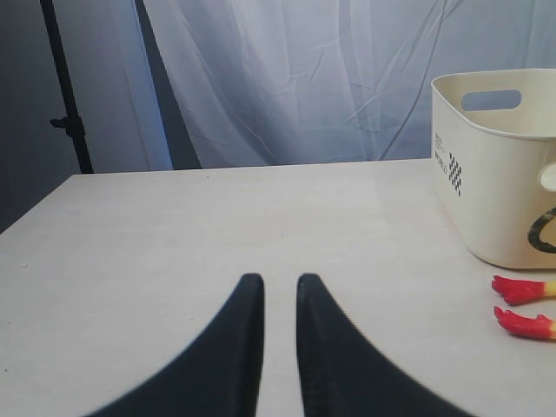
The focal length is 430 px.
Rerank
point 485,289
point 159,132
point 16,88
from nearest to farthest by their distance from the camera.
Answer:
point 485,289 → point 16,88 → point 159,132

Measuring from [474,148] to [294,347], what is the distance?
0.239 m

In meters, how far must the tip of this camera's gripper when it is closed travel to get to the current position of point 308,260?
0.349

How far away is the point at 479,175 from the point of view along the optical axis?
0.396 metres

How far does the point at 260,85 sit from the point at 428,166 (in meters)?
0.358

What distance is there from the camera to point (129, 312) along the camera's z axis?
0.415m

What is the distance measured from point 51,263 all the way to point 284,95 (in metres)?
0.502

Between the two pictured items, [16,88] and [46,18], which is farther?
[16,88]

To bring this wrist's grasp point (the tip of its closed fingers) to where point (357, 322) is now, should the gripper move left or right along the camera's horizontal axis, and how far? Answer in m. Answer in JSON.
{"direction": "right", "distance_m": 0.069}

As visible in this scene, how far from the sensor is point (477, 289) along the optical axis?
40.1 centimetres

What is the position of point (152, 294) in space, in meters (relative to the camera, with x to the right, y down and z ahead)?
(-0.126, 0.107, 0.435)

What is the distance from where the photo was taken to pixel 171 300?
0.426 meters

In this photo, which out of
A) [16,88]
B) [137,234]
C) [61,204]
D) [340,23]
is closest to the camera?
[137,234]

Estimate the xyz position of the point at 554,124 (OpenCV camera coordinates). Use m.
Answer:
(0.340, -0.079, 0.529)

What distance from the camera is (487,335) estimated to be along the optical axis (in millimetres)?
352

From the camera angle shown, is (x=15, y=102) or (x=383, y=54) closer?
(x=383, y=54)

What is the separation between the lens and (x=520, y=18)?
66.7 cm

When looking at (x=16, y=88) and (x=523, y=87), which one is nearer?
(x=523, y=87)

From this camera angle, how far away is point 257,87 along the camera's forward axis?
0.832 metres

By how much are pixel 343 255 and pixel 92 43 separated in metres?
0.752

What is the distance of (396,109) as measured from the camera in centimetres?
78.4

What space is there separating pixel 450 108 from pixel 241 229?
10.76 inches

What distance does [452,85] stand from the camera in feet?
1.828

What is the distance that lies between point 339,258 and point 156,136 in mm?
736

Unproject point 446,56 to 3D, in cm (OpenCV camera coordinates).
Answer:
(28.4, -22.1, 71.9)

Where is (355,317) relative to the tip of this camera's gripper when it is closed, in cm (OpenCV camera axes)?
(6.9, 8.2, 26.2)

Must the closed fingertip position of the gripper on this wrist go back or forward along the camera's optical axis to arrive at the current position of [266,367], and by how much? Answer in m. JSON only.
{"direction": "forward", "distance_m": 0.223}
